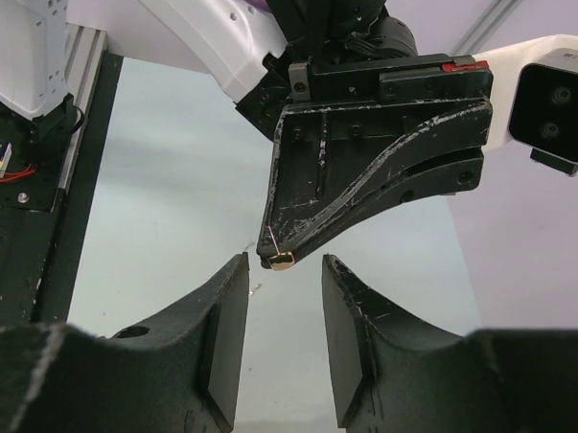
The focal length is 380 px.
### Can you measure pixel (x=366, y=175) to pixel (x=91, y=33)?
[A] 1.105 meters [B] 0.389 meters [C] 0.551 meters [D] 0.780 meters
D

### Depth estimate for pixel (x=346, y=293), please.
[A] 0.100 meters [B] 0.063 meters [C] 0.159 meters [D] 0.040 meters
A

### Looking at this photo, what's the depth of pixel (x=103, y=207)?
[A] 0.175 meters [B] 0.575 meters [C] 1.044 meters [D] 0.317 meters
B

### What depth does the camera see pixel (x=67, y=115) at?
[A] 1.135 meters [B] 0.773 meters [C] 0.526 meters
C

### Can you tell if pixel (x=559, y=261) is closer to the camera than pixel (x=457, y=242)?
[A] No [B] Yes
B

### How far is pixel (x=366, y=175) from where the picture was taken?
[A] 0.340 meters [B] 0.168 meters
B

### What's the z-distance of pixel (x=91, y=33) from the camera?
[A] 0.729 meters [B] 1.291 meters
A

